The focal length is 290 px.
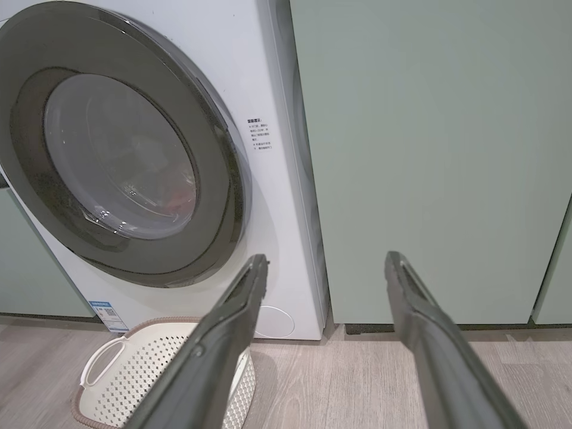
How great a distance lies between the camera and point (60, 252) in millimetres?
711

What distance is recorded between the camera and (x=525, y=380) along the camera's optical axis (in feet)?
1.682

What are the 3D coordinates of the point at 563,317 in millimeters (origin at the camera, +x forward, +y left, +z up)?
(507, -557, -210)

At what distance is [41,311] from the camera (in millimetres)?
879

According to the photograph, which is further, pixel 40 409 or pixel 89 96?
pixel 40 409

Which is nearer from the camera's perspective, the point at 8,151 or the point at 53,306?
the point at 8,151

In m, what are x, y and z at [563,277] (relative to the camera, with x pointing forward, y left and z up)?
(0.466, -0.508, -0.116)

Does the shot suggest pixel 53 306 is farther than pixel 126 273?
Yes

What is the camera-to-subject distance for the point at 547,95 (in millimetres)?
346

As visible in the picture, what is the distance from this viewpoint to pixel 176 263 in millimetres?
598

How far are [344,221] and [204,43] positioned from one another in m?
0.342

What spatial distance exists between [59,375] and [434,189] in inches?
39.80

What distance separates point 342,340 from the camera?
692 millimetres

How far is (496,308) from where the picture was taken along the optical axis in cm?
53.1

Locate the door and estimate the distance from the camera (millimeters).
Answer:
[229,196], 490 millimeters

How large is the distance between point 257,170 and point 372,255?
0.846 feet

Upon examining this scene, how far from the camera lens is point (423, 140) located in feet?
1.346

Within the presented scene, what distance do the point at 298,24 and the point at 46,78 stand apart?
405mm
